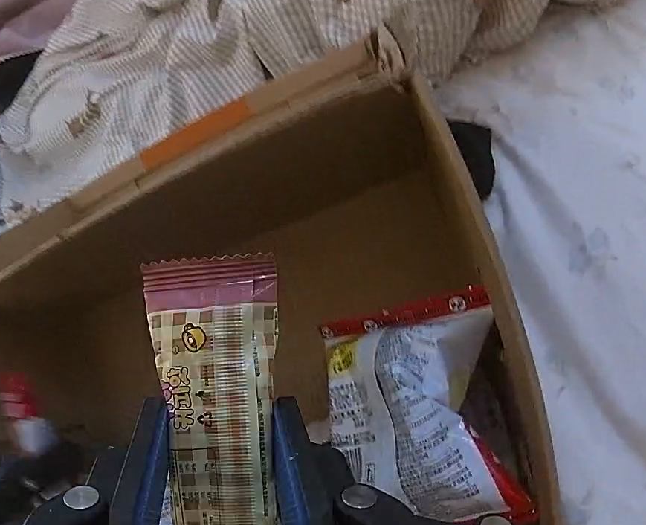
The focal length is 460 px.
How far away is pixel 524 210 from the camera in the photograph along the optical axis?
0.265m

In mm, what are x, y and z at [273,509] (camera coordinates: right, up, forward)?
(-10, -63, 105)

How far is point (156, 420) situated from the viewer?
0.097 meters

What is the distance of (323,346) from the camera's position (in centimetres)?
24.3

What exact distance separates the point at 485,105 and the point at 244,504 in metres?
0.318

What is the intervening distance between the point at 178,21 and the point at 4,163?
0.383 m

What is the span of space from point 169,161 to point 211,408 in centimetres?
28.0

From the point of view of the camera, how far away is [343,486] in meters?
0.082

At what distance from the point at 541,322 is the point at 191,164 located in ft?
0.648

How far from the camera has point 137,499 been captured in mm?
71

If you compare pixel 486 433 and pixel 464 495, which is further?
pixel 486 433

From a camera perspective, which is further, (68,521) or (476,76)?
(476,76)

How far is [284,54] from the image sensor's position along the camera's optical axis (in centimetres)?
37.3

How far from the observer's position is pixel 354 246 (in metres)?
0.247

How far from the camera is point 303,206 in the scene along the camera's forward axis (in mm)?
237

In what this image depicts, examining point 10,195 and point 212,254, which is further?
point 10,195

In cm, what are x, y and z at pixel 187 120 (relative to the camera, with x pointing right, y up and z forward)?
(-13.3, 14.7, 44.0)

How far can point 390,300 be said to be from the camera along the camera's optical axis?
23.8 cm

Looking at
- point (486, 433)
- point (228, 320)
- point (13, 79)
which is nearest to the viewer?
point (228, 320)

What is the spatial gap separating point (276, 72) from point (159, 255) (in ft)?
0.780

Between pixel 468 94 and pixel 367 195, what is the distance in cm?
16.0

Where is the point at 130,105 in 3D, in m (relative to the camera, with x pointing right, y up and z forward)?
(-0.228, 0.198, 0.507)

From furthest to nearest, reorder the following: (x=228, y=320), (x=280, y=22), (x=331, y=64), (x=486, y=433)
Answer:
(x=280, y=22) > (x=331, y=64) > (x=486, y=433) > (x=228, y=320)
